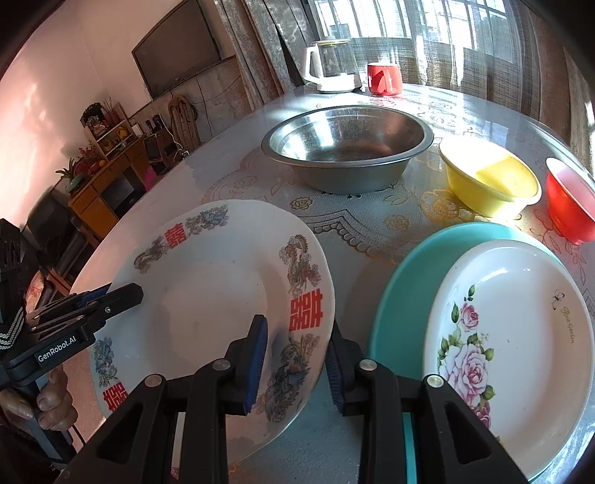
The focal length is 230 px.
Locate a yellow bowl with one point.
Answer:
(487, 185)

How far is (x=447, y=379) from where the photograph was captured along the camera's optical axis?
0.087 m

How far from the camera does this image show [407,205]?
18.6 centimetres

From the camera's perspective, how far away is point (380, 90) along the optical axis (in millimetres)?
414

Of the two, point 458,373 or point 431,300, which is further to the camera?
point 431,300

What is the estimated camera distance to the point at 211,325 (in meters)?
0.150

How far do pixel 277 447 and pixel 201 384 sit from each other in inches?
3.04

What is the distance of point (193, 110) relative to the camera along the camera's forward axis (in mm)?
1401

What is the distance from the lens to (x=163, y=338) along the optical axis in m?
0.151

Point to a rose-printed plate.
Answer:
(521, 335)

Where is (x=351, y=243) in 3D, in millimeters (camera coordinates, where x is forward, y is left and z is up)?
(175, -46, 13)

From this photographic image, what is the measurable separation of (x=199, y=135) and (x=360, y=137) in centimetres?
179.8

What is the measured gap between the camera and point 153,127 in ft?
5.675

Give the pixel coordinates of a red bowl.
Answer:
(569, 201)

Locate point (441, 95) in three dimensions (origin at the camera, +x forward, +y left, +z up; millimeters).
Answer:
(406, -415, 456)

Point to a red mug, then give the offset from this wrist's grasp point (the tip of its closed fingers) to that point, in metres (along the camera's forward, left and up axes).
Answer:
[385,77], offset (0.247, -0.216, 0.464)

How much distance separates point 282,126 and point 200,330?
23.2 centimetres

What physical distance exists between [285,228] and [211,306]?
0.256 ft

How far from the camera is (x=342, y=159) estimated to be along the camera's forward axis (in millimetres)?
256

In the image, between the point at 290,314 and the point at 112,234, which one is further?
the point at 112,234

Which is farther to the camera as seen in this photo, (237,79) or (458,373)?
(237,79)

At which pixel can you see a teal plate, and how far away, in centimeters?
(402, 298), 12.5 centimeters

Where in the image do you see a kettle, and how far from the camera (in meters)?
(330, 67), 0.461 meters
